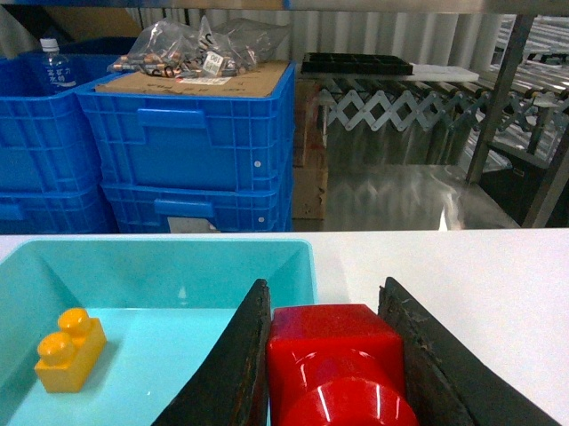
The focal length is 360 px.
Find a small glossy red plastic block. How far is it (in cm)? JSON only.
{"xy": [334, 357], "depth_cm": 7.4}
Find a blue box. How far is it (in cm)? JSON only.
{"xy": [169, 141], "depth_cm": 58.1}
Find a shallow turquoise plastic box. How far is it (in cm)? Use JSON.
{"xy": [135, 299], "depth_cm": 43.2}
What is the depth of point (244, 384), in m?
0.072
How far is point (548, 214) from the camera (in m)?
1.005
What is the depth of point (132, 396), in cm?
34.5
